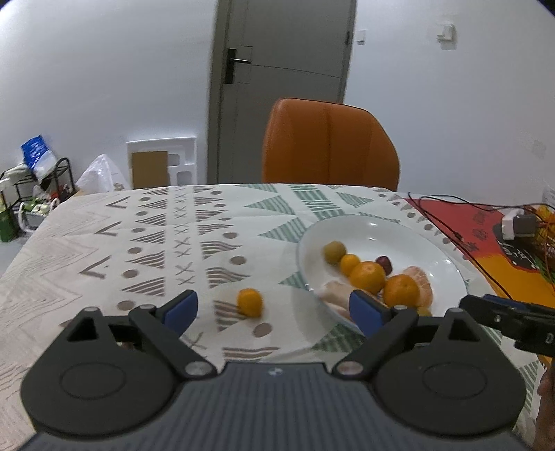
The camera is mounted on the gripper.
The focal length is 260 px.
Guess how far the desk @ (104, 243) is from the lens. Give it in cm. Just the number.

28.9

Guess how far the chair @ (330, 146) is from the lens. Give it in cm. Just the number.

75.3

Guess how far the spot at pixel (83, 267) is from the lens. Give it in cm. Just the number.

24.5

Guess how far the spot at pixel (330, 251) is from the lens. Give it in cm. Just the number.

29.3

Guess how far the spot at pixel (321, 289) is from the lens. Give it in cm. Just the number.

22.3

